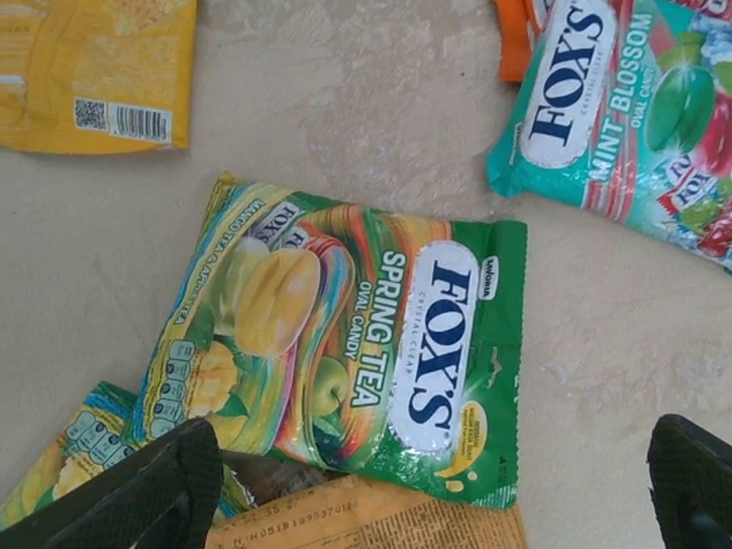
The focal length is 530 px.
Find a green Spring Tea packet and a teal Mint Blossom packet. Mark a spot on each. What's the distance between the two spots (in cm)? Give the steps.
Green Spring Tea packet: pixel (365, 339), depth ≈ 22.8 cm
Teal Mint Blossom packet: pixel (648, 116), depth ≈ 26.1 cm
Difference in the image plane ≈ 17.3 cm
Depth difference = 26.1 − 22.8 = 3.3 cm
Straight-line distance = √(difference in the image plane² + depth difference²) = √(17.3² + 3.3²) = 17.6 cm
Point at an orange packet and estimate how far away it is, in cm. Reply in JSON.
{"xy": [365, 548], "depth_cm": 20.8}
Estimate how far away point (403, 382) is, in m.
0.23
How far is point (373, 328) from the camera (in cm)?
23.1
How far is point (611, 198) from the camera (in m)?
0.27
